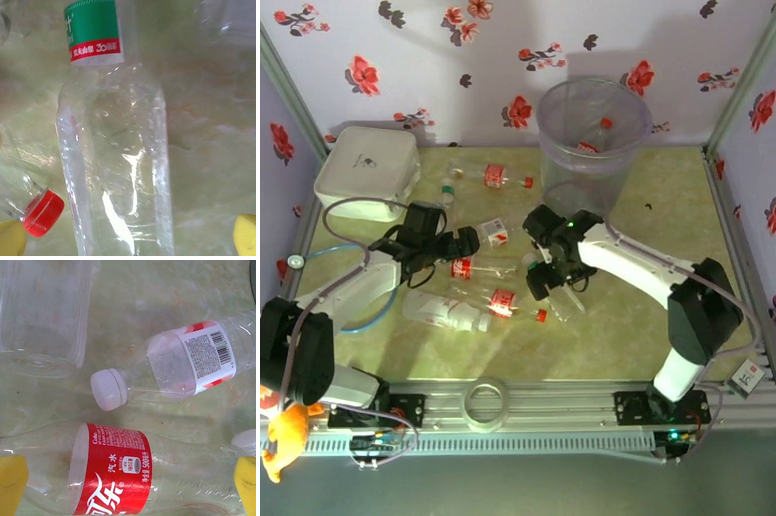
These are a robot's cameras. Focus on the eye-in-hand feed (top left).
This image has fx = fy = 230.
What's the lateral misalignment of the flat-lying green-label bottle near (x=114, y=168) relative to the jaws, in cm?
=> left by 1.0 centimeters
